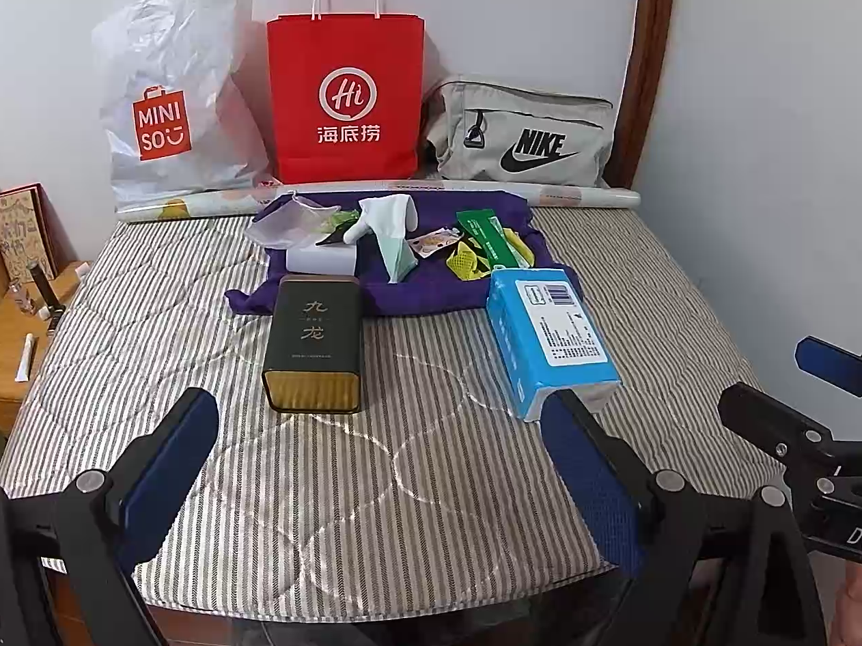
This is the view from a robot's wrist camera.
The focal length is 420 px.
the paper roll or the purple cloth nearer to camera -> the purple cloth
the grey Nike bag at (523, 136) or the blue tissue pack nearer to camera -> the blue tissue pack
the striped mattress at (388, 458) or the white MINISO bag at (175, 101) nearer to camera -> the striped mattress
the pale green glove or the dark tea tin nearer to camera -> the dark tea tin
